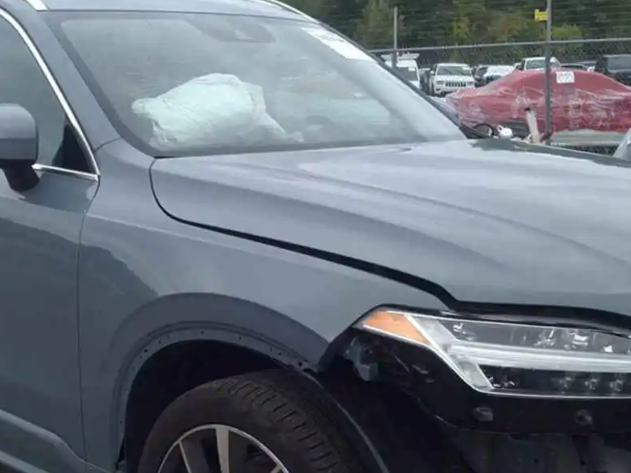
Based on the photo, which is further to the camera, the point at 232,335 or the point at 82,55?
the point at 82,55

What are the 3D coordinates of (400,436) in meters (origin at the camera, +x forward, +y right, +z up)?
(2.58, 0.19, -0.44)

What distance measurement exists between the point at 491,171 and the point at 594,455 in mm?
1113

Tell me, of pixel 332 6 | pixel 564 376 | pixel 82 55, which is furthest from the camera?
pixel 332 6

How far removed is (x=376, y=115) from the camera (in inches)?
161

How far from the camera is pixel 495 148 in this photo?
13.1ft

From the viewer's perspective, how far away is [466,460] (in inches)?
102

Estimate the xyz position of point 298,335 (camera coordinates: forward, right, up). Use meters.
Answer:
(2.64, -0.04, -0.23)

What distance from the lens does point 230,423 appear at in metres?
2.77

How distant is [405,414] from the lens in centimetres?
262

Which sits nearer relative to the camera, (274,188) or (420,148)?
(274,188)

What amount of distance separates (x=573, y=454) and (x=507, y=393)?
0.23 metres

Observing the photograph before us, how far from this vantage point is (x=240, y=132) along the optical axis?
359 cm

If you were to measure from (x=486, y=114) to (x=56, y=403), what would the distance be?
54.4 ft

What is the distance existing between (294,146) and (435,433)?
129 centimetres

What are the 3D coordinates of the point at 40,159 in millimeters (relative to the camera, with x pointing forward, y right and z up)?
(3429, -813, 228)

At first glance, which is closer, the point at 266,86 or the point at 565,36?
the point at 266,86

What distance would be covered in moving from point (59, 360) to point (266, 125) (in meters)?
0.99

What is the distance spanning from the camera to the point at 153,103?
354cm

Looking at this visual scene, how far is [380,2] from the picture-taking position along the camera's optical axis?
2408 inches

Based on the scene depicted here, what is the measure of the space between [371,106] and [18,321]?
58.2 inches

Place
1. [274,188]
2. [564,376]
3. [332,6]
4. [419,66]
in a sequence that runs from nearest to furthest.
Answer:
[564,376]
[274,188]
[419,66]
[332,6]

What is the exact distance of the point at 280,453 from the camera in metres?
2.68
